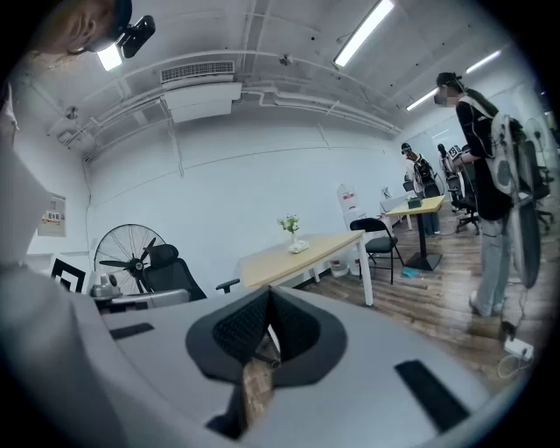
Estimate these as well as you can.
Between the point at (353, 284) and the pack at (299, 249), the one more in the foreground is the pack at (299, 249).
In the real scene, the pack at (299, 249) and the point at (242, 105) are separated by 2.491 m, point to point.
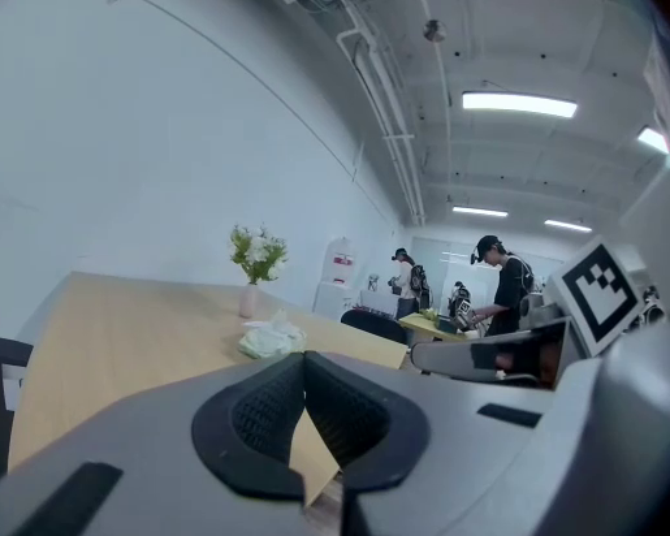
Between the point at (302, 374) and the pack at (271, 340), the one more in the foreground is the point at (302, 374).
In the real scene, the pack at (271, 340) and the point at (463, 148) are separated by 4.254 m, point to point.
